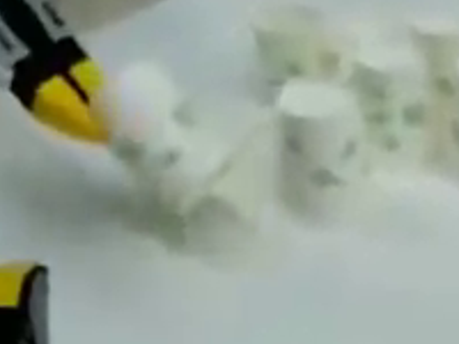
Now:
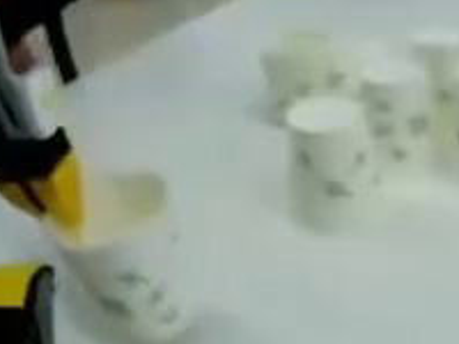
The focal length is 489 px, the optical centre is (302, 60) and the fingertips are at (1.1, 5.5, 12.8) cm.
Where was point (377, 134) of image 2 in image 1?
[370, 122]
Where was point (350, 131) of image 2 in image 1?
[342, 118]
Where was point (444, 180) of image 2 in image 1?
[438, 173]
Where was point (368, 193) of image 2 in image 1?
[358, 183]
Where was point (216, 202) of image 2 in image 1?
[202, 181]
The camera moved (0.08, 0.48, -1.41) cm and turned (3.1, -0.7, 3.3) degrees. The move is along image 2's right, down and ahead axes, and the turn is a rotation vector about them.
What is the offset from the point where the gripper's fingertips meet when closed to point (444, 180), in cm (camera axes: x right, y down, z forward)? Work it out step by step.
Match in image 1: (438, 173)
Lens distortion: too large to triangulate
Depth: about 35.6 cm
Right of the camera: about 10.9 cm
Down from the camera: about 9.2 cm
Offset = (right, down, depth) - fingertips = (10.9, 9.2, 35.6) - (1.1, 5.5, 12.8) = (9.8, 3.7, 22.8) cm
Would closing now pinch that exact spot? no
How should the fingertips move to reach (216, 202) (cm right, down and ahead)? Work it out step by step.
Match in image 1: (202, 181)
Lens distortion: too large to triangulate
Depth: about 37.6 cm
Right of the camera: about -6.9 cm
Down from the camera: about 11.4 cm
Offset = (right, down, depth) - fingertips = (-6.9, 11.4, 37.6) - (1.1, 5.5, 12.8) = (-8.0, 5.9, 24.8) cm
Would closing now pinch that exact spot? no
